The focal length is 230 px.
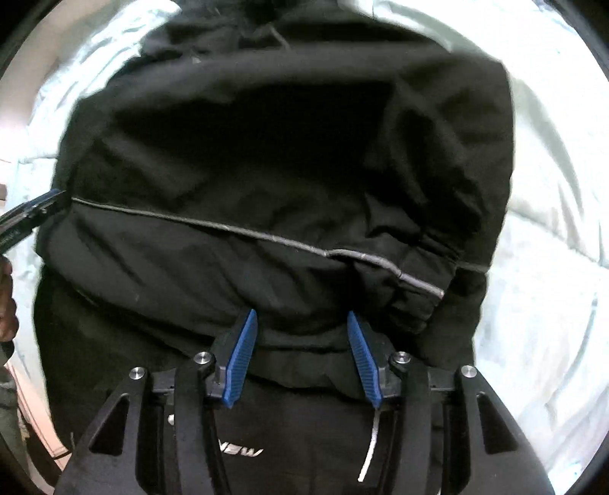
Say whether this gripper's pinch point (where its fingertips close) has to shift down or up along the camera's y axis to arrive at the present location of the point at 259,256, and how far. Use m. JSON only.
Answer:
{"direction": "up", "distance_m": 0.035}

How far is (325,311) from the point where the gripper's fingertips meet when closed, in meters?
0.01

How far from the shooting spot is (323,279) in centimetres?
11.3

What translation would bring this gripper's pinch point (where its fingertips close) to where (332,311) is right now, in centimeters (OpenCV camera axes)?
(1.4, -0.6, -0.9)

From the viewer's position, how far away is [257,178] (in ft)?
0.35

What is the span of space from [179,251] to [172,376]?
71 millimetres

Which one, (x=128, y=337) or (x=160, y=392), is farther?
(x=128, y=337)

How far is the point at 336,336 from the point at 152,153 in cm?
14.5

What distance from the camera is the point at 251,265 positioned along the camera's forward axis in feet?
0.39

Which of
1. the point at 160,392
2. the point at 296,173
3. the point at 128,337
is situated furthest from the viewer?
the point at 128,337

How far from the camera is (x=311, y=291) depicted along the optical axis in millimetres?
116

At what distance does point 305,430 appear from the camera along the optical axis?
4.25 inches

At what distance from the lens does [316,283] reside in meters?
0.12

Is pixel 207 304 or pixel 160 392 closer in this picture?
pixel 160 392

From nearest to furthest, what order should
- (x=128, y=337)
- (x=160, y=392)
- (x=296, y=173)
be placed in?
(x=160, y=392) → (x=296, y=173) → (x=128, y=337)

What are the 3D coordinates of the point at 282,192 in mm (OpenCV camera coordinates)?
(-10, -29, 108)

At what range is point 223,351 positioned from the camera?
0.08 meters

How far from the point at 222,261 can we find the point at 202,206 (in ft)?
0.10

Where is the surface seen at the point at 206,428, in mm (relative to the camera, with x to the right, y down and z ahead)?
(-27, 48, 47)

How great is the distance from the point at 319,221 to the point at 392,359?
70mm

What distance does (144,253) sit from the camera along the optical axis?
11.8 centimetres

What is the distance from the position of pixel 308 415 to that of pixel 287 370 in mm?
33

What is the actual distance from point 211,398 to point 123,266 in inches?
4.28

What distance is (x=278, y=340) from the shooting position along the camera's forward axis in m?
0.12

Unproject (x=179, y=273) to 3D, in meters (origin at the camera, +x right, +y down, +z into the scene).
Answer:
(-0.071, 0.012, 0.120)

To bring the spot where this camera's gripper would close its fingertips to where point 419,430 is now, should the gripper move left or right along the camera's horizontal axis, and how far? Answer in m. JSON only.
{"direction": "right", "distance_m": 0.030}
